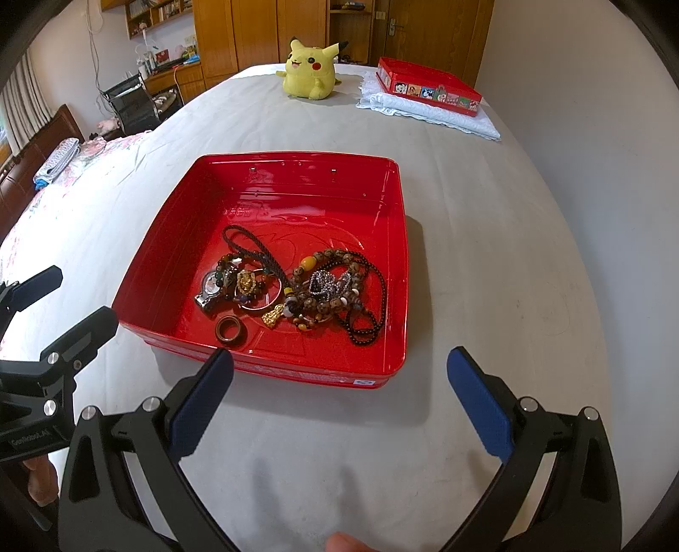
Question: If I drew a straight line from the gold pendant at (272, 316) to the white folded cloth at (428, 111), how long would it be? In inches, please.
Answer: The Euclidean distance from the gold pendant at (272, 316) to the white folded cloth at (428, 111) measures 21.1 inches.

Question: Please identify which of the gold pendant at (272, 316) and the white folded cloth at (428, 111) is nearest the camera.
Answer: Measured from the camera, the closer of the gold pendant at (272, 316) and the white folded cloth at (428, 111) is the gold pendant.

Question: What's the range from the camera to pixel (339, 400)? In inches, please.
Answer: From the lens, pixel (339, 400) is about 7.9 inches away.

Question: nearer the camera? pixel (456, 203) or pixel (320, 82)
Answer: Comparing pixel (456, 203) and pixel (320, 82), the smaller distance from the camera belongs to pixel (456, 203).

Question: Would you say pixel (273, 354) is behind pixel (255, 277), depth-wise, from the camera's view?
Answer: Nope.

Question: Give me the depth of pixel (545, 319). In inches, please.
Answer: As far as I can tell, pixel (545, 319) is 9.6 inches from the camera.

